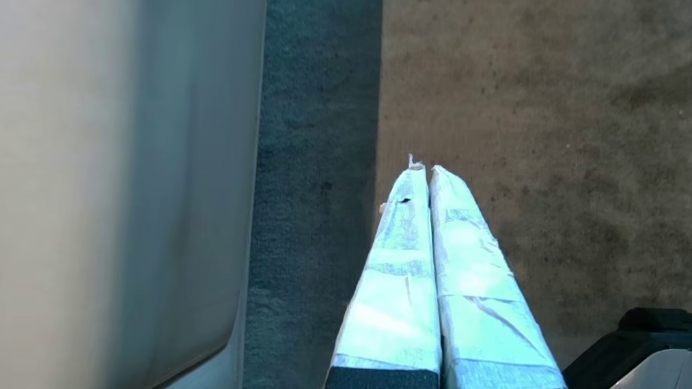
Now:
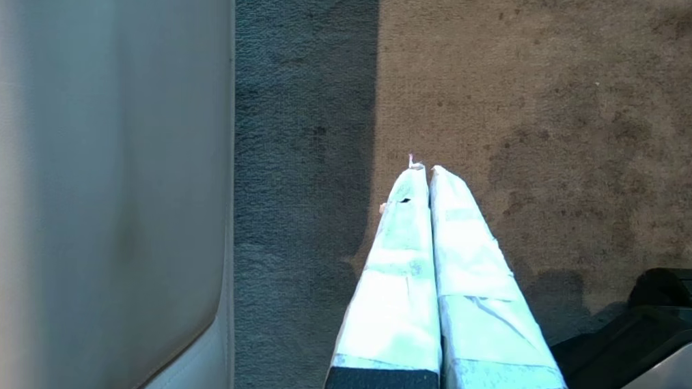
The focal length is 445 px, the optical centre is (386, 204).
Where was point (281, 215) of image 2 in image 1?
[289, 261]
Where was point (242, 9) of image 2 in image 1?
[264, 84]
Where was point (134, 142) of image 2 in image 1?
[192, 161]
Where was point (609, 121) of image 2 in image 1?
[581, 178]
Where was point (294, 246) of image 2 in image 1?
[299, 291]
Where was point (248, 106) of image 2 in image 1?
[264, 164]
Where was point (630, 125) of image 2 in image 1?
[599, 181]
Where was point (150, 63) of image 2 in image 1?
[207, 105]
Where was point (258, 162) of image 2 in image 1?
[270, 213]
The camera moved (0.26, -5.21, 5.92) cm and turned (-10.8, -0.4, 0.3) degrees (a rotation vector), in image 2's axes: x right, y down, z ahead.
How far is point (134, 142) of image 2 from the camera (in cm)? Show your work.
In image 1: (192, 161)
Lens distortion: small
Without the rotation = (192, 161) rotated by (10.8, 0.4, -0.3) degrees = (188, 75)
Parallax in y = 75 − 142 = -67 px
Pixels from centre = 75 − 204 = -129 px
Depth = (focal length × move down − pixels from centre × move ahead) ÷ parallax = (445 × (-5.21) − (-129) × 5.92) ÷ (-67) = (-2318.45 − (-763.68)) ÷ (-67) = -1554.77 ÷ (-67) = 23.2 cm
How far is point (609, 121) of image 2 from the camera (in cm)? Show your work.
In image 1: (581, 178)
Lens distortion: small
Without the rotation = (581, 178) rotated by (10.8, 0.4, -0.3) degrees = (590, 91)
Parallax in y = 91 − 121 = -30 px
Pixels from centre = 91 − 204 = -113 px
Depth = (focal length × move down − pixels from centre × move ahead) ÷ parallax = (445 × (-5.21) − (-113) × 5.92) ÷ (-30) = (-2318.45 − (-668.96)) ÷ (-30) = -1649.49 ÷ (-30) = 55.0 cm
